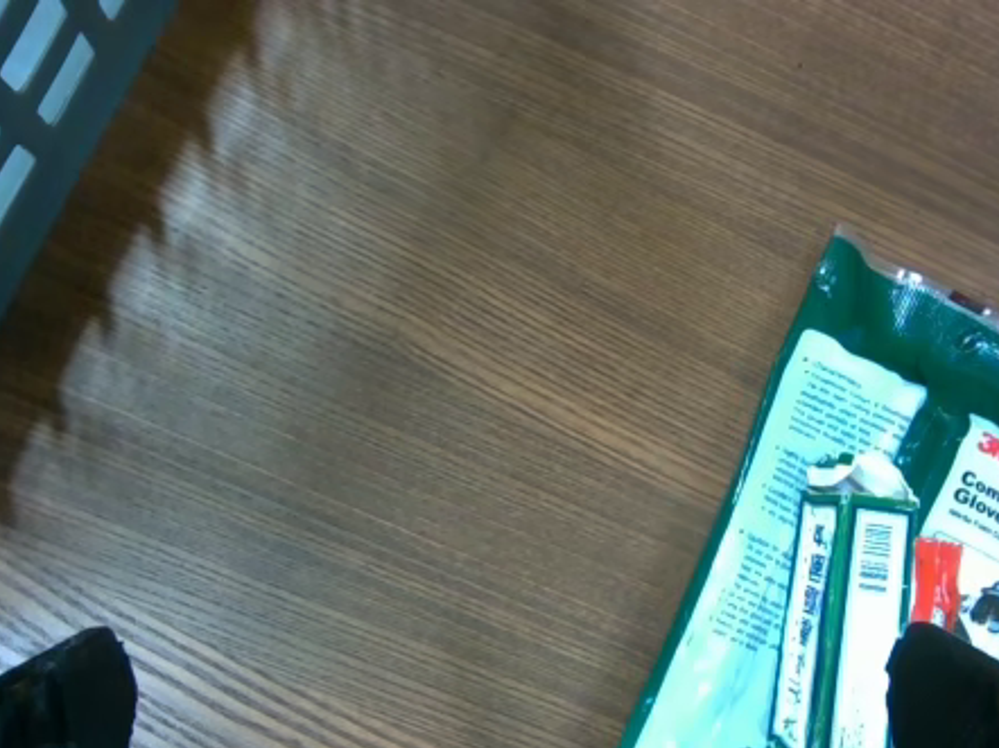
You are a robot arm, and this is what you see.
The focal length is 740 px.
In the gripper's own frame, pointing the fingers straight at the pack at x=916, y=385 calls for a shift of 0.15 m to the right and 0.04 m down.
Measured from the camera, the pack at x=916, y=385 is 0.28 m away.
